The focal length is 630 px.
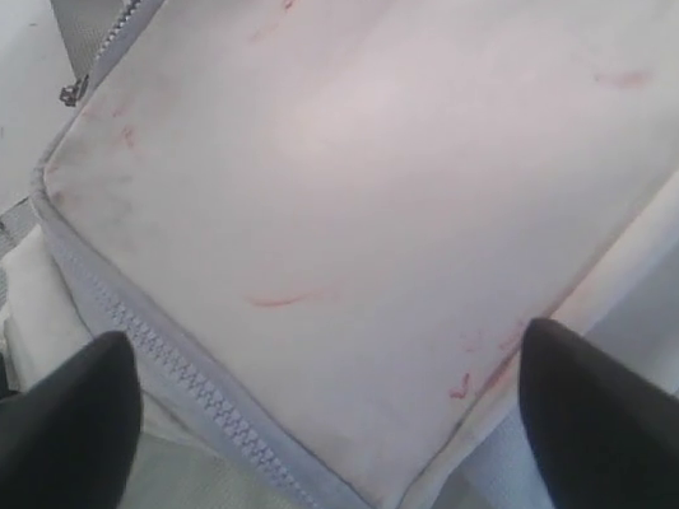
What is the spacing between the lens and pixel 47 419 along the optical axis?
0.087m

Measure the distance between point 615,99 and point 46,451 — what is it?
18.3 cm

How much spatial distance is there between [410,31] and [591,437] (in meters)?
0.152

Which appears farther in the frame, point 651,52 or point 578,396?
point 651,52

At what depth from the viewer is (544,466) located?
0.114 metres

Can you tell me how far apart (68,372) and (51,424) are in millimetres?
14

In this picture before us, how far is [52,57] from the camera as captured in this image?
0.323 m

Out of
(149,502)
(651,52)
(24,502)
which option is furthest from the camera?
(149,502)

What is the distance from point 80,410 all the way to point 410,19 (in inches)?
6.54

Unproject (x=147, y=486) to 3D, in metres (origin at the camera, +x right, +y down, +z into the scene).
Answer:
(-0.086, 0.103, 0.284)

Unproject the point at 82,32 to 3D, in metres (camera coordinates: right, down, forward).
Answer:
(-0.136, -0.117, 0.322)

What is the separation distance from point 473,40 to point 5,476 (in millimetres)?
183

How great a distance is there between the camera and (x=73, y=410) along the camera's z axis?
9.3cm

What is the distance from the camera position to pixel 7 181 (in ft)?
1.009

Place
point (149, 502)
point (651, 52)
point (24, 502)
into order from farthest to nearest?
point (149, 502) → point (651, 52) → point (24, 502)

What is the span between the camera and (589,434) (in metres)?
0.097

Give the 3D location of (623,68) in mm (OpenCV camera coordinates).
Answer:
(89, -59, 200)

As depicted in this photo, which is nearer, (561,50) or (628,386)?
(628,386)

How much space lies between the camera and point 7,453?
78 millimetres

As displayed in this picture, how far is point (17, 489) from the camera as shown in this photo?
3.05 inches

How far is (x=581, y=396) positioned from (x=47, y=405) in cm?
7.8

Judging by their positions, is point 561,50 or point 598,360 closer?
point 598,360

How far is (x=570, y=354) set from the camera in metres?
0.102
